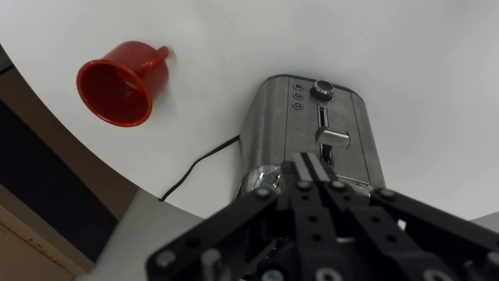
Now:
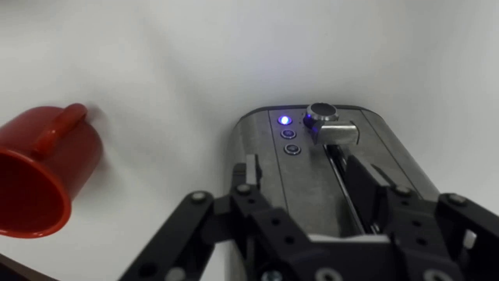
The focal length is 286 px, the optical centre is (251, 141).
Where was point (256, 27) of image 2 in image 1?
[293, 19]
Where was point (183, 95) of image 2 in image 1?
[233, 54]
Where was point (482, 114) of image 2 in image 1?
[437, 113]
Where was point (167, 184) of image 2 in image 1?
[205, 114]
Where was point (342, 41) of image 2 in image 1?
[350, 41]
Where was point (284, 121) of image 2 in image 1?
[297, 87]
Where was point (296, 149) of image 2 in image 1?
[300, 106]
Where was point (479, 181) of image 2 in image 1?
[426, 162]
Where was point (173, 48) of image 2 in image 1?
[234, 21]
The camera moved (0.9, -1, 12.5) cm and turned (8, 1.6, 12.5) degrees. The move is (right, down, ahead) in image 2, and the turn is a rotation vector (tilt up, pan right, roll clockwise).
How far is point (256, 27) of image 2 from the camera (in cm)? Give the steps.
Match in image 1: (293, 19)
Lens distortion: small
Corrected for the turn = (293, 19) rotated by (-8, -1.6, -12.5) degrees = (261, 59)
Disparity in y = 59 − 27 = 32 px
Pixels from centre = 59 − 141 = -82 px
Depth = (focal length × move down − pixels from centre × move ahead) ÷ disparity = (286 × (-1) − (-82) × 12.5) ÷ 32 = (-286 − (-1025)) ÷ 32 = 739 ÷ 32 = 23.1 cm
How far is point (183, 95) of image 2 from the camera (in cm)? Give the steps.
Match in image 1: (233, 54)
Lens distortion: small
Corrected for the turn = (233, 54) rotated by (-8, -1.6, -12.5) degrees = (212, 102)
Disparity in x = 212 − 183 = 29 px
Pixels from centre = 212 − 251 = -39 px
Depth = (focal length × move right − pixels from centre × move ahead) ÷ disparity = (286 × 0.9 − (-39) × 12.5) ÷ 29 = (257.4 − (-487.5)) ÷ 29 = 744.9 ÷ 29 = 25.7 cm
